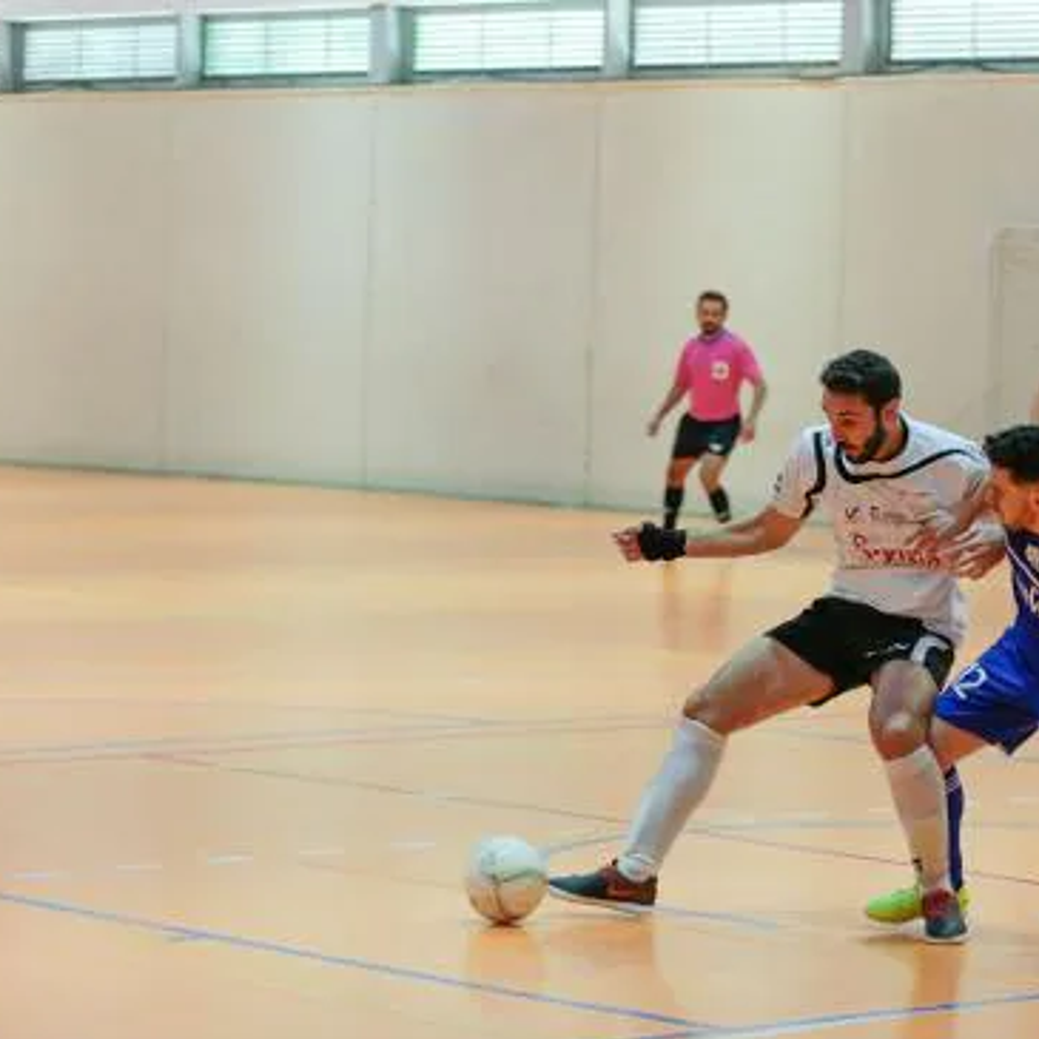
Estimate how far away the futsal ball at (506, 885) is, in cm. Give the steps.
Endpoints: (506, 835), (506, 925)
Actual size ≈ 26.6 cm
Apparent size = 925 − 835 = 90 px
Focal length ≈ 3190 px
Distance = focal length × actual size / apparent size = 3190 × 26.6 / 90 = 942.8 cm
